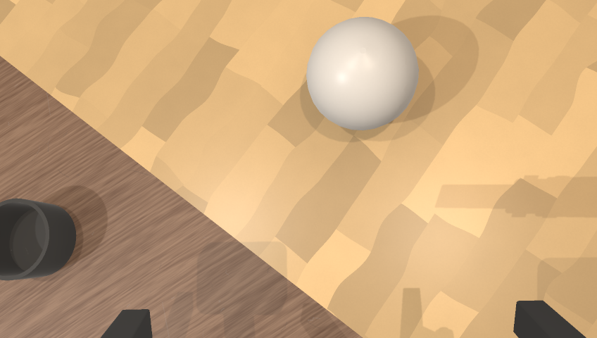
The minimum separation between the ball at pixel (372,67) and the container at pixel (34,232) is 6.2 in.
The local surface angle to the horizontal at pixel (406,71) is 50°.
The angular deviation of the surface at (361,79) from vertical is 67°.
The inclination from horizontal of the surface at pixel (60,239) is 89°.
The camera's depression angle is 77°.
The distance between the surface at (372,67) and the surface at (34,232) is 8.6 in.
